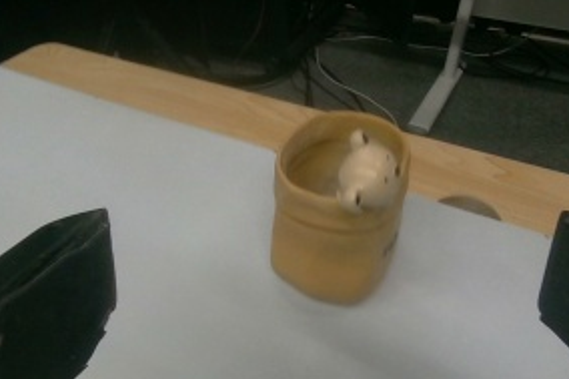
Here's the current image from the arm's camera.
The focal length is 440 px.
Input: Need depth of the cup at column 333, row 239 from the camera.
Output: 214 millimetres
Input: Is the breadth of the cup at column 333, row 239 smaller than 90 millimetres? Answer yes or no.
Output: Yes
